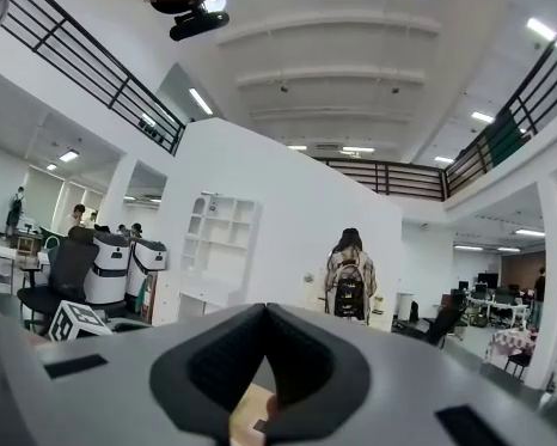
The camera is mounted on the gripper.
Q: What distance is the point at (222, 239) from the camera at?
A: 2382 mm
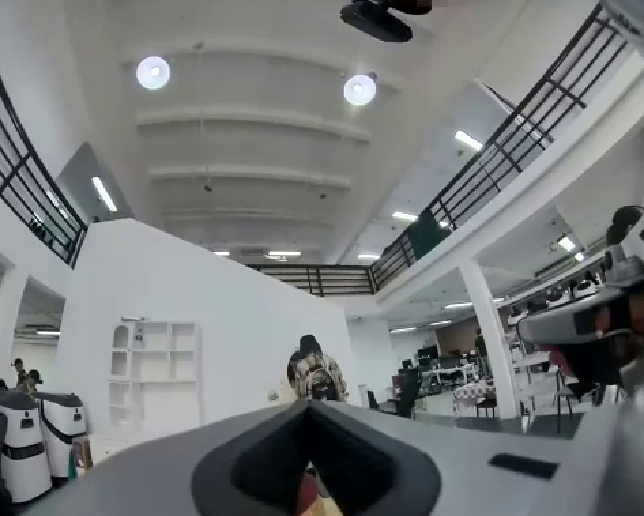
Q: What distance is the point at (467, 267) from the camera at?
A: 2773 mm
